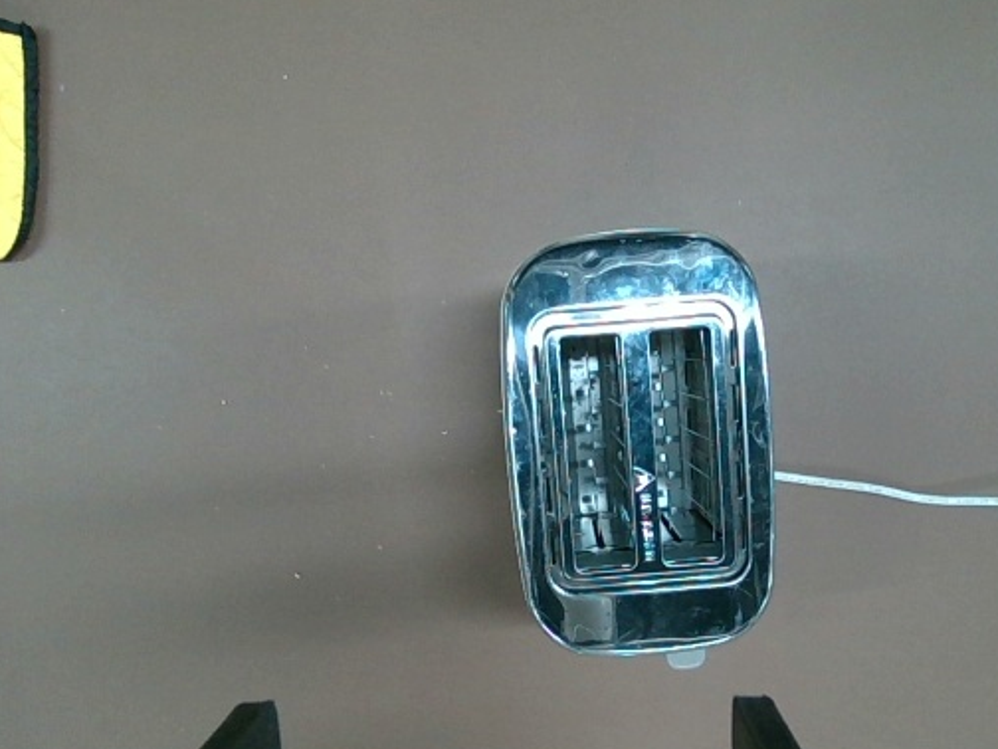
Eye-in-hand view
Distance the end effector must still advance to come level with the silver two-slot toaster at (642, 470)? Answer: 0.282 meters.
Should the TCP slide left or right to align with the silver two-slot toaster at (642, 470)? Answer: Right.
